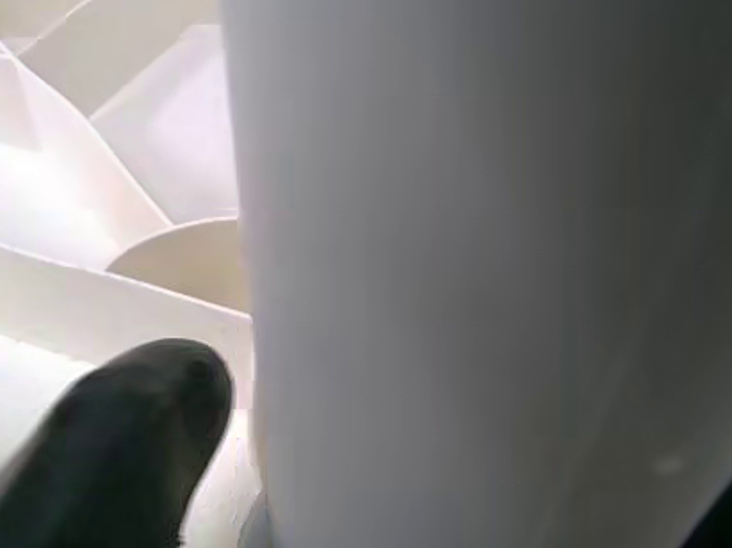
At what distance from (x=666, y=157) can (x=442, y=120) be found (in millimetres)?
17

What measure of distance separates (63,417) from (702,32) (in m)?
0.064

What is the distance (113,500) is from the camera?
0.206 ft

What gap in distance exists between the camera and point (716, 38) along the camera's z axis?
0.051m

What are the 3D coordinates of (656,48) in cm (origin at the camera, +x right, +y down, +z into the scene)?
(2.1, -1.6, 5.2)

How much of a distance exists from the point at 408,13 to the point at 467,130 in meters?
0.010

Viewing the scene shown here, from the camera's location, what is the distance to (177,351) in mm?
86

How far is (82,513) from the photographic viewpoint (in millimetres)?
61

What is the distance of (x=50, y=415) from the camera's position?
72 mm

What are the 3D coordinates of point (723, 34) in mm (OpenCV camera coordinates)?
(25, -17, 51)

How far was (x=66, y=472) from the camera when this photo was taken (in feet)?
0.204

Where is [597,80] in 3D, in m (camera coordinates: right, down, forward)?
(0.017, -0.014, 0.053)

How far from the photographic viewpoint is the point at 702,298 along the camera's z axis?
6.3 centimetres

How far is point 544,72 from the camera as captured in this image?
54 mm

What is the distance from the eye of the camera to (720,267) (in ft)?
0.203
